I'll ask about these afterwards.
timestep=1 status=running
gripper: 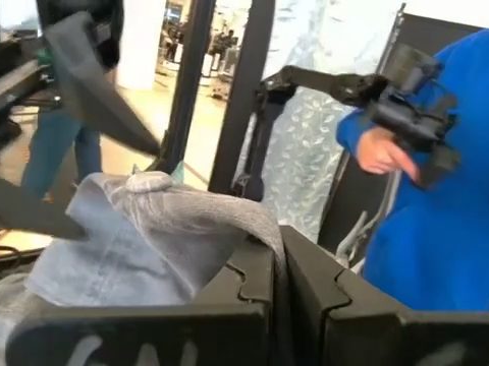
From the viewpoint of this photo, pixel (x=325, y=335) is 5.8 cm away.
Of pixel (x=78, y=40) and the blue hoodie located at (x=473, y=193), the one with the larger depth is the blue hoodie located at (x=473, y=193).
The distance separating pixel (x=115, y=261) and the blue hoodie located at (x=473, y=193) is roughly 70.6 cm.
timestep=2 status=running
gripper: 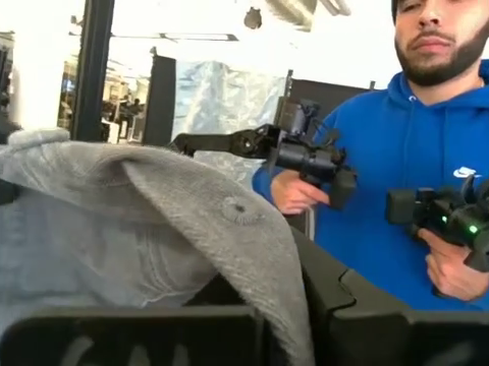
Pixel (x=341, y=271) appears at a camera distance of 7.2 cm.
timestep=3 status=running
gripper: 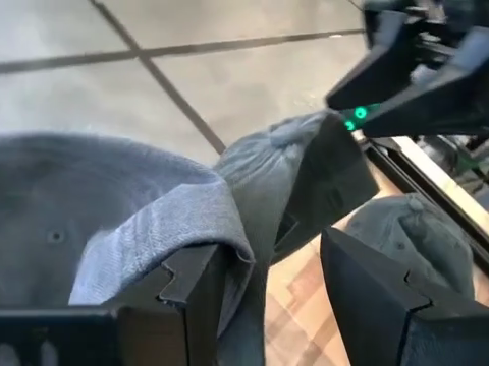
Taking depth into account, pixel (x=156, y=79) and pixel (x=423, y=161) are 150.1 cm apart.
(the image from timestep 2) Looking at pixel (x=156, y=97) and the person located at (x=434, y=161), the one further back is pixel (x=156, y=97).
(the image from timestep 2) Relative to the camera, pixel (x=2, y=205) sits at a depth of 13.7 cm.
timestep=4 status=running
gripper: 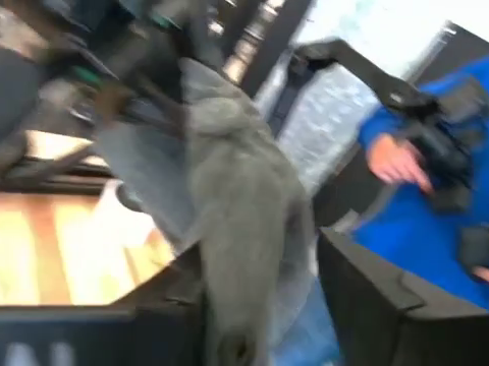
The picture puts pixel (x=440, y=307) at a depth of 5.7 cm.
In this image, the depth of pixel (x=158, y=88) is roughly 15.4 cm.
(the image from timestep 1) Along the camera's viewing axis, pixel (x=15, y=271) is 59.4 cm out.
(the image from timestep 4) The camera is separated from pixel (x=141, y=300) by 6.0 cm.
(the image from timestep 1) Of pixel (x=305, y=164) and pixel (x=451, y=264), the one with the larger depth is pixel (x=305, y=164).
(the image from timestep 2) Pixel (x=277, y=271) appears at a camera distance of 7.2 cm.
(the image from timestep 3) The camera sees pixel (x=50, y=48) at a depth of 161.5 cm.
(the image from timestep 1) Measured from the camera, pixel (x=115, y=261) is 14.8 cm away.
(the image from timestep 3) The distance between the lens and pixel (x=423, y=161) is 66.0 cm.
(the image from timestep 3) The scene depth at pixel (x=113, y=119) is 151.2 cm.
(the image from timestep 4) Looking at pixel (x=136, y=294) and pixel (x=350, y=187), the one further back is pixel (x=350, y=187).
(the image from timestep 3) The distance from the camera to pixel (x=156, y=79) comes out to 179.4 cm.
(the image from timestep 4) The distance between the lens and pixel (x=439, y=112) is 55.8 cm.
